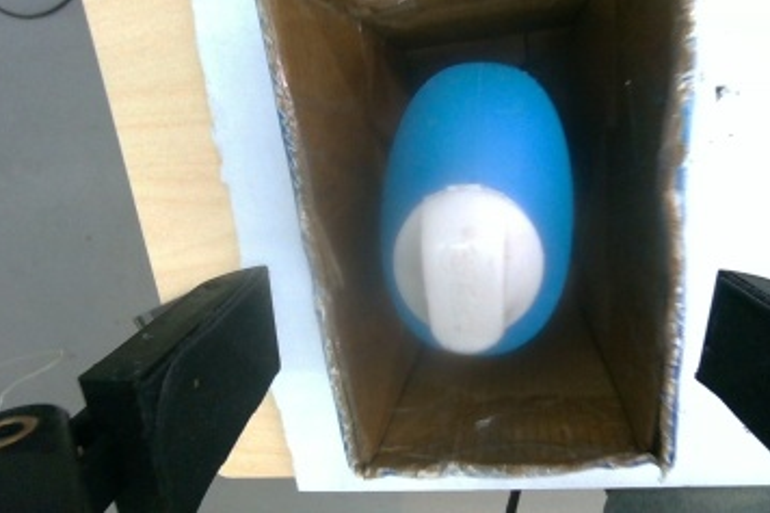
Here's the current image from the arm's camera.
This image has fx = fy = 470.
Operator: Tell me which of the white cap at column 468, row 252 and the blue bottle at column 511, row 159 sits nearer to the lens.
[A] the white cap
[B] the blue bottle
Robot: [A] the white cap
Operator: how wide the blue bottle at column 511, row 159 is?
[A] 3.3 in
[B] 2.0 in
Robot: [B] 2.0 in
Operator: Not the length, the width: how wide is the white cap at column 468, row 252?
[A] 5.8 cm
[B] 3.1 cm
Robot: [B] 3.1 cm
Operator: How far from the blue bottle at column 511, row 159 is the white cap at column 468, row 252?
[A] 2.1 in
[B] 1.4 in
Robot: [B] 1.4 in
